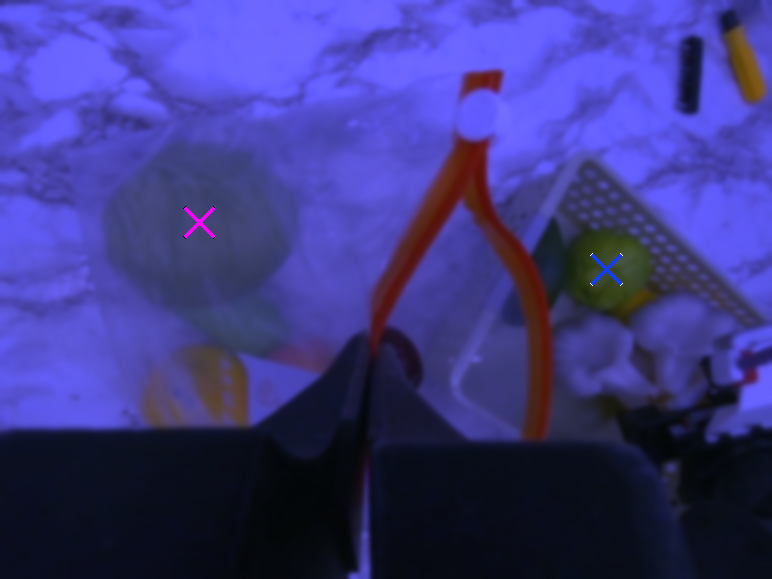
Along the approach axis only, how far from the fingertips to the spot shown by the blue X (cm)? Approximately 18 centimetres.
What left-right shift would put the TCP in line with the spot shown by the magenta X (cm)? 11 centimetres left.
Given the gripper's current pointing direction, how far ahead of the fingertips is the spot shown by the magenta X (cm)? Approximately 14 centimetres.
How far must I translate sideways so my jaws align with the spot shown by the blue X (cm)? 19 centimetres right.
